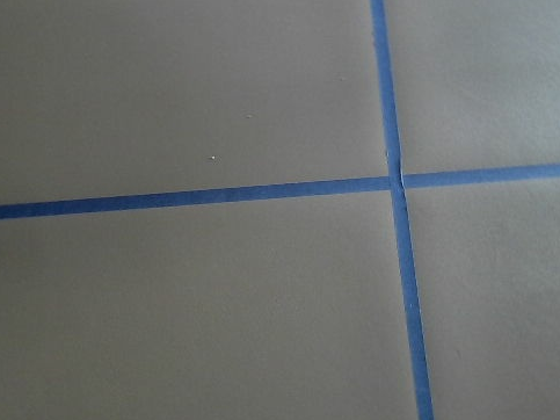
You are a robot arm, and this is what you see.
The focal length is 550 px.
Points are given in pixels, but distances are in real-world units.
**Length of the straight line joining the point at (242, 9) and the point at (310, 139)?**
4.2 in

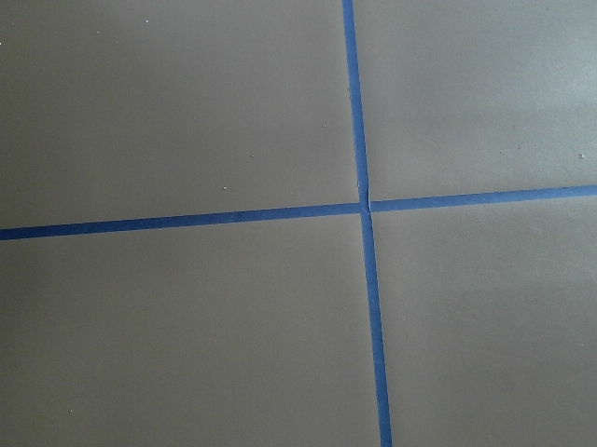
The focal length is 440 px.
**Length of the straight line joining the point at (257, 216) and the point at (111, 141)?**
5.9 in

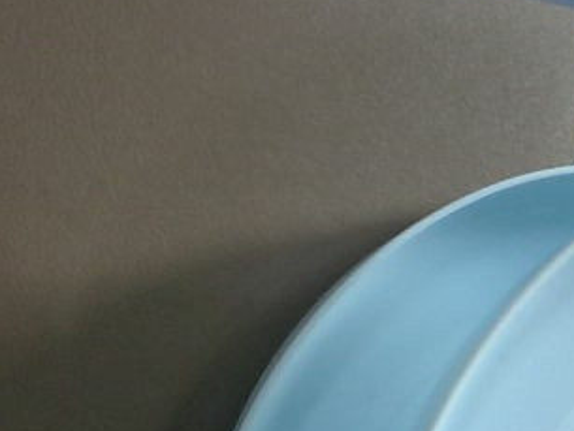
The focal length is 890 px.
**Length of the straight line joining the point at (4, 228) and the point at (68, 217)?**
0.5 in

